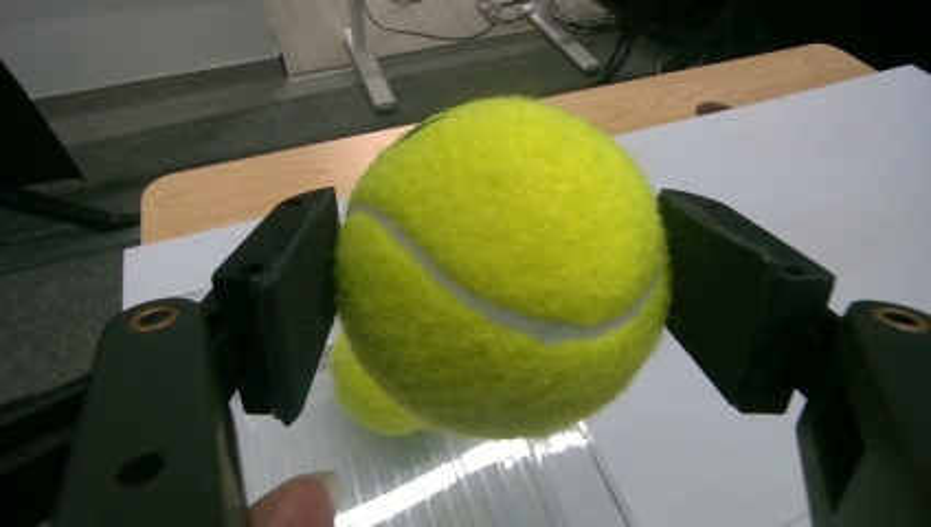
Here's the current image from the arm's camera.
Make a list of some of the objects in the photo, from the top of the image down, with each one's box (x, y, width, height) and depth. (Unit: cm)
1. white board: [123, 68, 808, 459], 41.5 cm
2. clear plastic container: [231, 349, 404, 178], 24.6 cm

